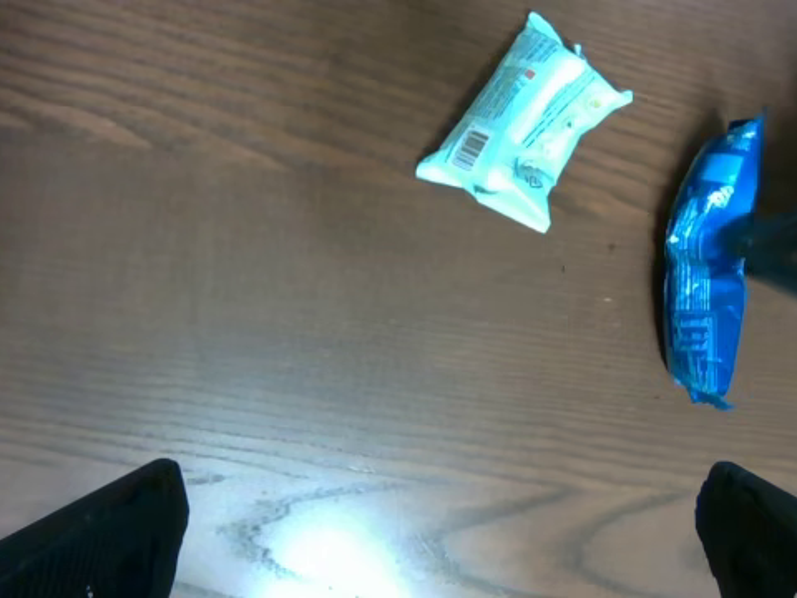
Input: Please say if the blue packet at 721,185 is on the left or right of the tool.
Output: Right
Input: What translation, sideways and vertical only, points the jaws at the barcode at 477,138 (cm)?
Output: Right: 2.2 cm, then up: 1.9 cm
Input: How far is the blue packet at 721,185 beyond where the jaws currently end, along the gripper axis (cm)?
Output: Roughly 26.4 cm
